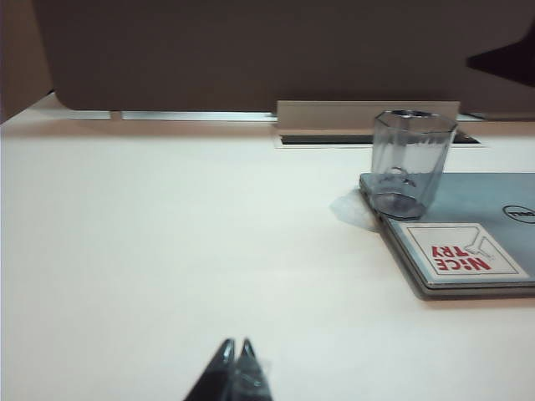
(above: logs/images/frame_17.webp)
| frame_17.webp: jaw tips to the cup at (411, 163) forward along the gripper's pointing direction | 30.9 cm |
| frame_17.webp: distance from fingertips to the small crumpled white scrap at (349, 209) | 40.1 cm |
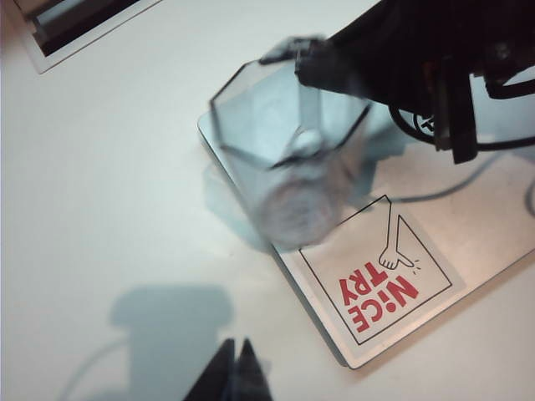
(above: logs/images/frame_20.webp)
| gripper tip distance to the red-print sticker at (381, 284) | 19.2 cm |
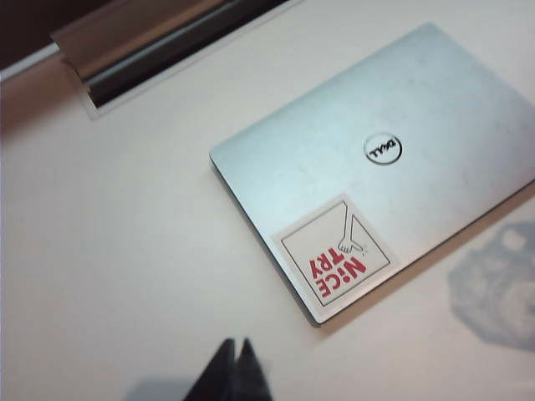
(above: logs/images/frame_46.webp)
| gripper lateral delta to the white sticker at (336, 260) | right: 6.7 cm |
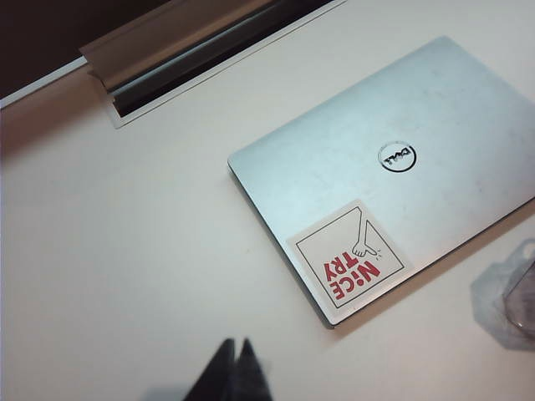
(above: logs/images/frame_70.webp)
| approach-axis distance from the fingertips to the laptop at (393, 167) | 31.8 cm |
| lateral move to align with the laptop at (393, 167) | right: 13.6 cm |
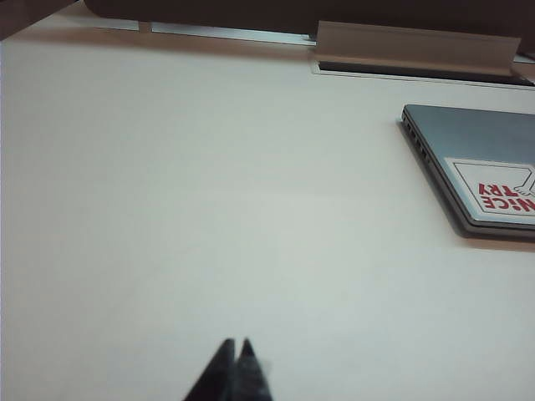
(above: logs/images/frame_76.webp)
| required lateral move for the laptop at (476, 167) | right |
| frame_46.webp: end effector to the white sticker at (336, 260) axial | 22.9 cm |
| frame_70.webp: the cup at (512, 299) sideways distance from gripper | right: 23.0 cm |
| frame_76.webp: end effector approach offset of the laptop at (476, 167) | 28.0 cm |
